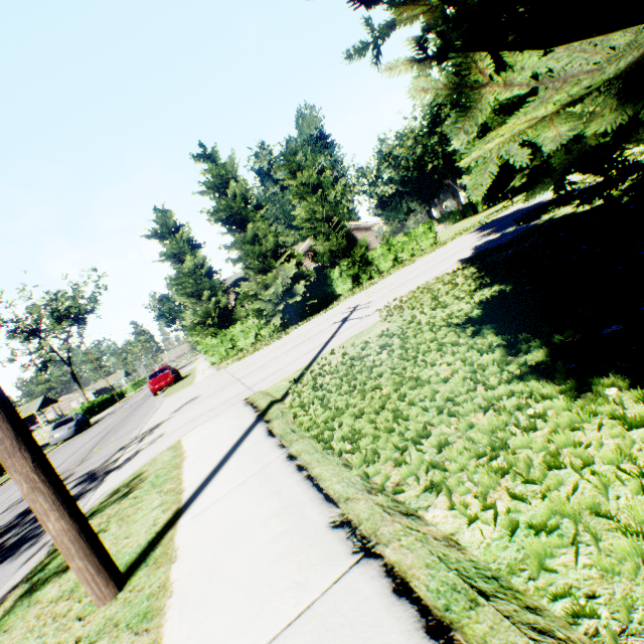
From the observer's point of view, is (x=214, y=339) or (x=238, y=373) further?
(x=214, y=339)

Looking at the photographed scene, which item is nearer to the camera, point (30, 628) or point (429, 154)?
point (30, 628)

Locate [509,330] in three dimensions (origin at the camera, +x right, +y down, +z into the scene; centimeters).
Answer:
(214, 10, 367)

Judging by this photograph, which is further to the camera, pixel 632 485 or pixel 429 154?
pixel 429 154

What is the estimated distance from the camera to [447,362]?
3.56 metres

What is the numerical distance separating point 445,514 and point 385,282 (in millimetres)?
16619

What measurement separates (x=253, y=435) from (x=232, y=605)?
256 cm

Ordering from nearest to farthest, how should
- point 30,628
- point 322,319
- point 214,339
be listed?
point 30,628
point 322,319
point 214,339

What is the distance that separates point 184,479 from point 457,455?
340 cm

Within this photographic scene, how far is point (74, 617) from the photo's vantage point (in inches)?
94.7

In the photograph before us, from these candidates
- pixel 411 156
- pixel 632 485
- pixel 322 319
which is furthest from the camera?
pixel 411 156

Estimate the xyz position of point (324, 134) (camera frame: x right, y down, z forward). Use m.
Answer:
(0.56, -41.93, 71.94)

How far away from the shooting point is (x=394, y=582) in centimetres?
146

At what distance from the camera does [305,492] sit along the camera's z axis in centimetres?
247

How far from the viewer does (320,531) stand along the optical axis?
199 centimetres

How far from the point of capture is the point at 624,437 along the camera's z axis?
1678 mm

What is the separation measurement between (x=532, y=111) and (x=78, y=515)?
11.7 ft

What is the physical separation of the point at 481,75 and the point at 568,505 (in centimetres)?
186

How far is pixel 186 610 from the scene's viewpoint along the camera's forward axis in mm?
1926

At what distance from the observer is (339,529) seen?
1.93m

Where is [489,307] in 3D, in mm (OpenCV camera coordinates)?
(2415, -210, 4641)

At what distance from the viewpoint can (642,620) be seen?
1.04 meters

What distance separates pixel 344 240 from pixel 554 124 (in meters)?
25.5
